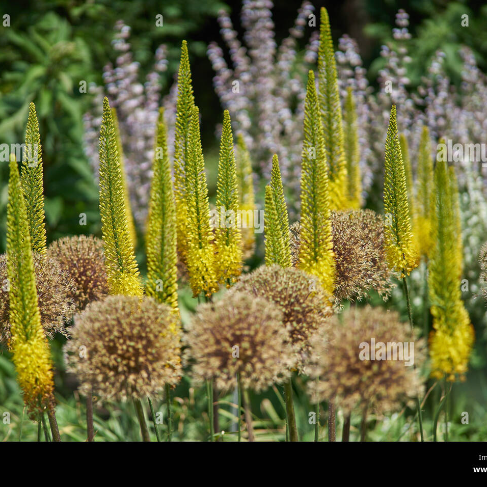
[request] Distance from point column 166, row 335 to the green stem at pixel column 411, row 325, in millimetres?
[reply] 309
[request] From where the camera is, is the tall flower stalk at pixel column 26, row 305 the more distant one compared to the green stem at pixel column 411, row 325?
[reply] No
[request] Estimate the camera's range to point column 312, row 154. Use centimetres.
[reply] 89
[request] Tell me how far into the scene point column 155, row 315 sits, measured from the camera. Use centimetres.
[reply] 84
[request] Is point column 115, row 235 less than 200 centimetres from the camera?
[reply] Yes
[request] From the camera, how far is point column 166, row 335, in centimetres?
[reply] 84
